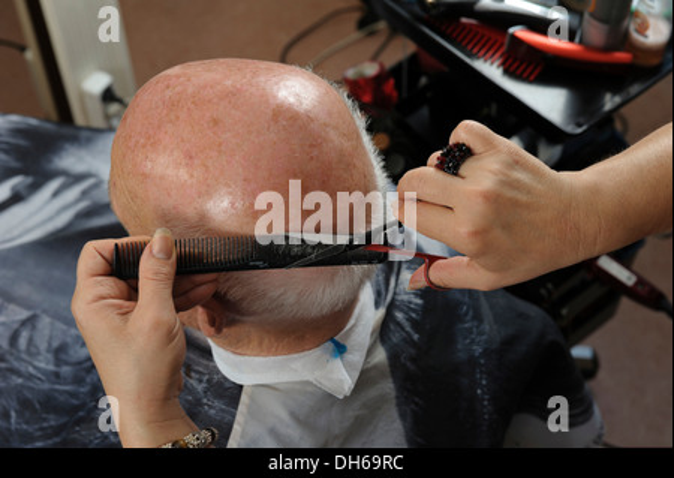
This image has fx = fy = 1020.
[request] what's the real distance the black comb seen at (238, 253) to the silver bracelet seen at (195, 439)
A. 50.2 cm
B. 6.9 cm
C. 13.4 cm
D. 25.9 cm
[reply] C.
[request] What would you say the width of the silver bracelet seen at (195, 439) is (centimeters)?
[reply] 1.1 cm
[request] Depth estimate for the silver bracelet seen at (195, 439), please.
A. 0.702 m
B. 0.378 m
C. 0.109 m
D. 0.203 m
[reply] A.
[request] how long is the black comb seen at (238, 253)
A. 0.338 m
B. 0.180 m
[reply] B.
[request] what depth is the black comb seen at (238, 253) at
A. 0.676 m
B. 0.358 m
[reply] A.
